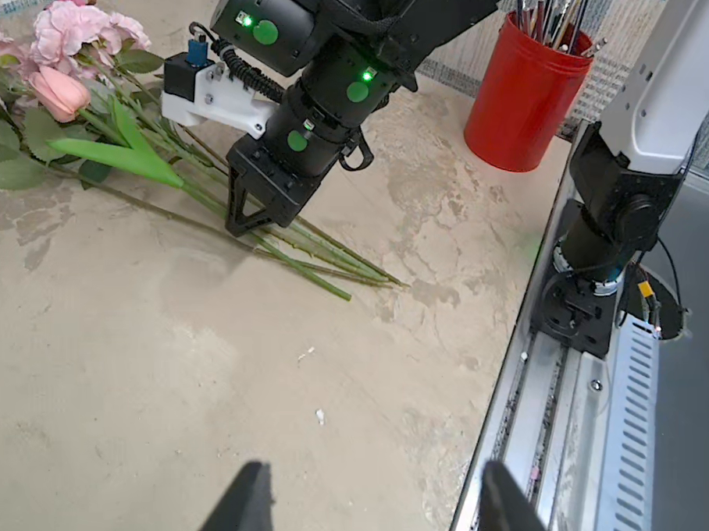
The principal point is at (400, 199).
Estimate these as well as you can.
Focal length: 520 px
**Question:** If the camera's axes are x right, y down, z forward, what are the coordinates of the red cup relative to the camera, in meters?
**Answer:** (0.170, -0.114, 0.588)

